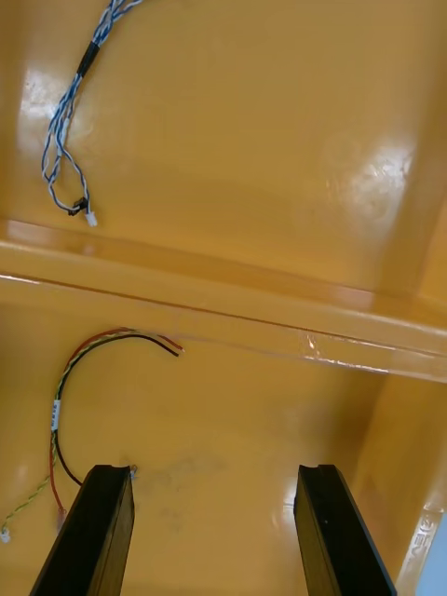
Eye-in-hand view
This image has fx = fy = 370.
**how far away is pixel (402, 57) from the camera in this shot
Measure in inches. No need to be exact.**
9 in, roughly.

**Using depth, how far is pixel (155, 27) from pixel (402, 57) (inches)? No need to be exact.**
It's about 6 in.

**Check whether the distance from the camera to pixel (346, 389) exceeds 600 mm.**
Nope.

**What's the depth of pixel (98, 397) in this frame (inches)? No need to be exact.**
About 10 in from the camera.

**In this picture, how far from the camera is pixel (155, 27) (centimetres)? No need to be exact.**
Around 21 cm.

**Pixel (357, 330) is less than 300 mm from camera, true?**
Yep.

